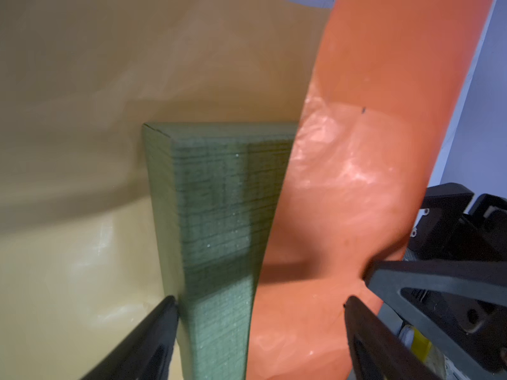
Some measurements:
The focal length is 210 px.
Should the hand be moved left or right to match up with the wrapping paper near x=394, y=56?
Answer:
right
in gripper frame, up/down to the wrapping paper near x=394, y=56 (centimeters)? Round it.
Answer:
9 up
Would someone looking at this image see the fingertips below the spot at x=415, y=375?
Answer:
no
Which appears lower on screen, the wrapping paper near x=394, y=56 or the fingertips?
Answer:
the fingertips
